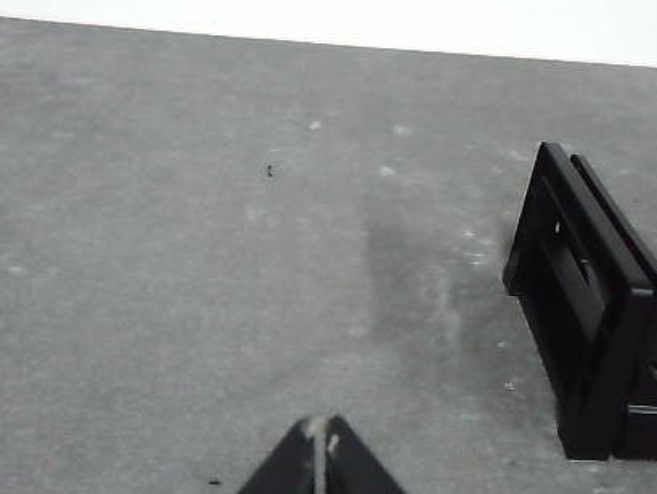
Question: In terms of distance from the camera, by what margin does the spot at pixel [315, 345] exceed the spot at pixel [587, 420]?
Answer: 2.0 inches

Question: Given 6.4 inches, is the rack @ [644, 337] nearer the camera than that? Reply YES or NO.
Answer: NO

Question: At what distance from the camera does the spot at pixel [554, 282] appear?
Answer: 12.4 inches

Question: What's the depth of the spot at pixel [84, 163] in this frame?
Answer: 17.8 inches

